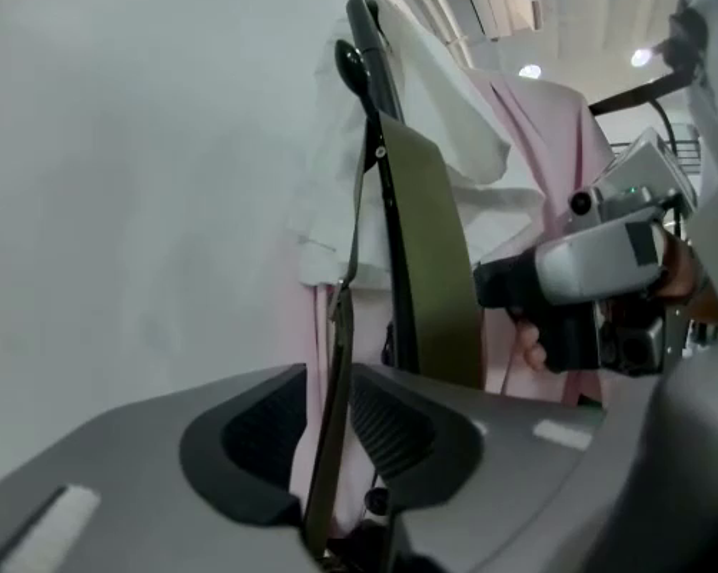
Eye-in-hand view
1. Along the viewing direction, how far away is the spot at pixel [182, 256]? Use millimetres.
It's 205 millimetres away.
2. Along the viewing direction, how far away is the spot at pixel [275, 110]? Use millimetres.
It's 254 millimetres away.
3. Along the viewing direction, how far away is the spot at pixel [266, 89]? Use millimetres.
It's 251 millimetres away.
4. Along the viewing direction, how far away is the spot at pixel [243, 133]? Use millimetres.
It's 238 millimetres away.
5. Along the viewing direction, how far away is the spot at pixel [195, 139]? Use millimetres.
It's 198 millimetres away.
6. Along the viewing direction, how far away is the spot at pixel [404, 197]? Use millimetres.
It's 119 millimetres away.
